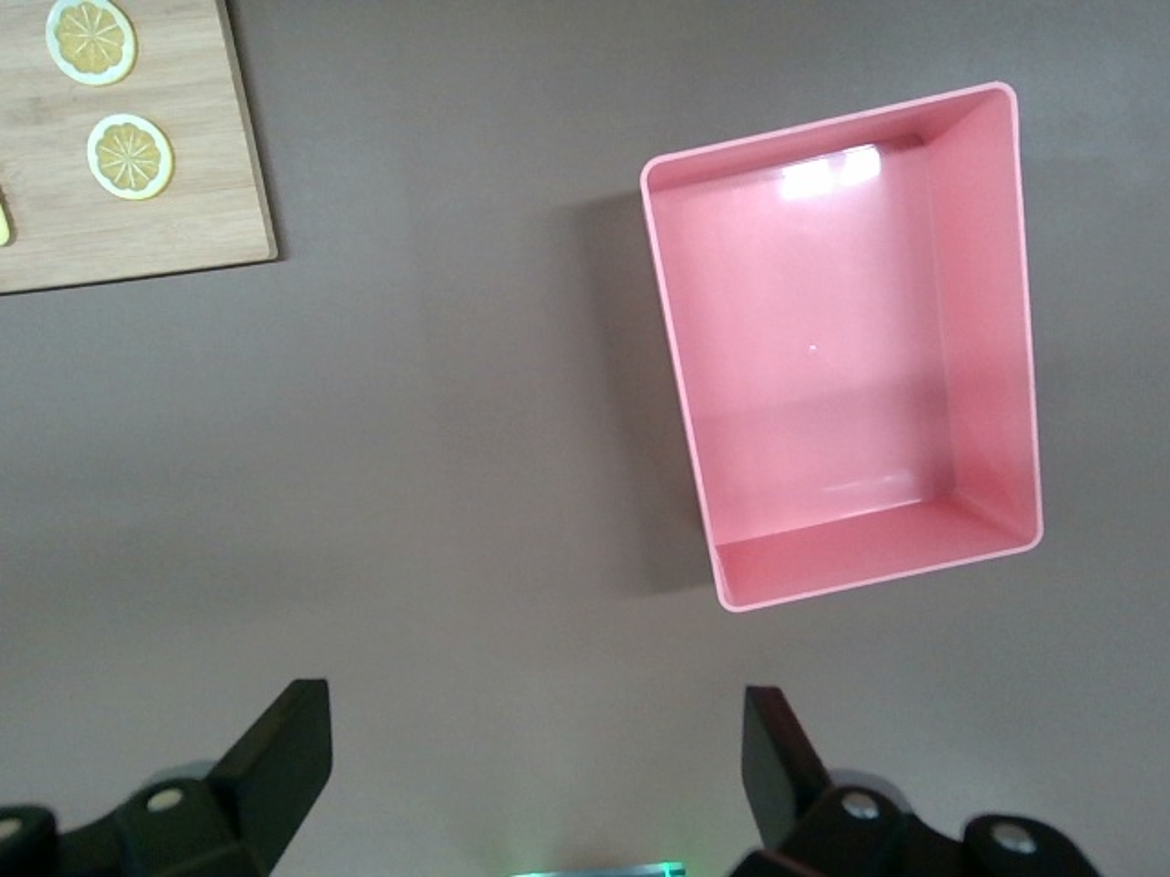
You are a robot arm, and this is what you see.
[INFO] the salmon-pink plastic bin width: 25 centimeters
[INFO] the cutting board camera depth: 52 centimeters
